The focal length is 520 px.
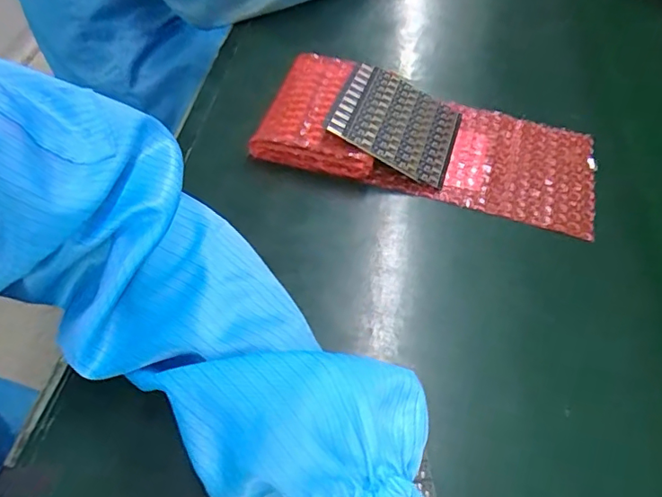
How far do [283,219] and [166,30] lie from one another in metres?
0.422

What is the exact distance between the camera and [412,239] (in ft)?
1.254

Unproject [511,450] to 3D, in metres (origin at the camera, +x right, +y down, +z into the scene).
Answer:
(0.104, 0.117, 0.299)

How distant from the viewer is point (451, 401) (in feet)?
1.030

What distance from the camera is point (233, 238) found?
29.5cm

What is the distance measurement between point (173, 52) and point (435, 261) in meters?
0.488

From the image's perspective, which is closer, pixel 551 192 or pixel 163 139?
pixel 163 139

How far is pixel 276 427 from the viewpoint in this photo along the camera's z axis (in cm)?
20.4

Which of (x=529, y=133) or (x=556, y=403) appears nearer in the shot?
(x=556, y=403)

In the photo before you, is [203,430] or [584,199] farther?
[584,199]

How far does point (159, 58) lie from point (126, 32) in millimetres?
50

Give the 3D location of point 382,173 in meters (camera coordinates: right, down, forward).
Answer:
(0.040, -0.059, 0.414)

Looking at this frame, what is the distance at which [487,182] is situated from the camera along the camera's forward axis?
0.414 metres

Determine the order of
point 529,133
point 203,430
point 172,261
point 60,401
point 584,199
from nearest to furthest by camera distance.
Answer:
point 203,430 < point 172,261 < point 60,401 < point 584,199 < point 529,133

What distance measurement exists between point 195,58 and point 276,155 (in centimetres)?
33.7

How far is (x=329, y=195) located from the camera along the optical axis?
16.02 inches

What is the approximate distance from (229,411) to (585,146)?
0.380 meters

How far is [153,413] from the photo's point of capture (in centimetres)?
30.1

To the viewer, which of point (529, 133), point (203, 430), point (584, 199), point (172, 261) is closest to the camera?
point (203, 430)

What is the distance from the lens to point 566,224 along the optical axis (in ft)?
1.285

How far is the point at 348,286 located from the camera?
1.159 ft

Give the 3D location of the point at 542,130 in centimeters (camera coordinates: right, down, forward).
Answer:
(18.4, -10.2, 45.4)

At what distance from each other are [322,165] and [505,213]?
145mm
